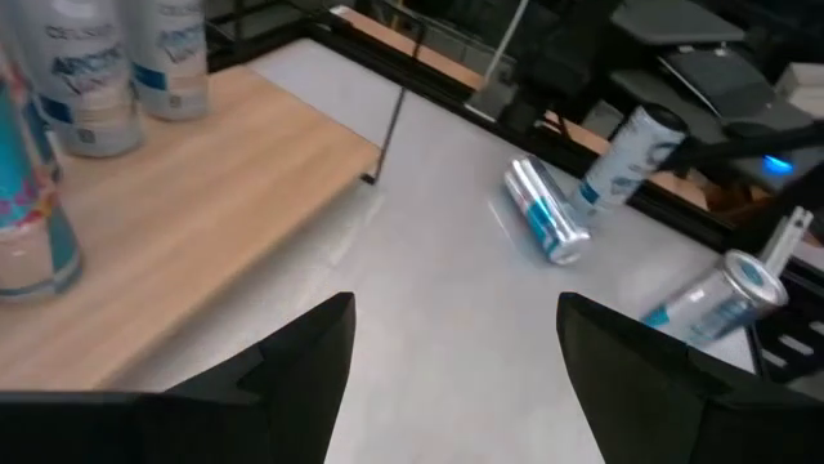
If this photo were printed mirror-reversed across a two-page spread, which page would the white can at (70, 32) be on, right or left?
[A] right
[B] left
A
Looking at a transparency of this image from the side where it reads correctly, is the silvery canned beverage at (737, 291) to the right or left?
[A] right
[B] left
A
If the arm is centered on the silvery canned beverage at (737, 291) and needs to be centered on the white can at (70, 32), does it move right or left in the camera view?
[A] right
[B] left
B
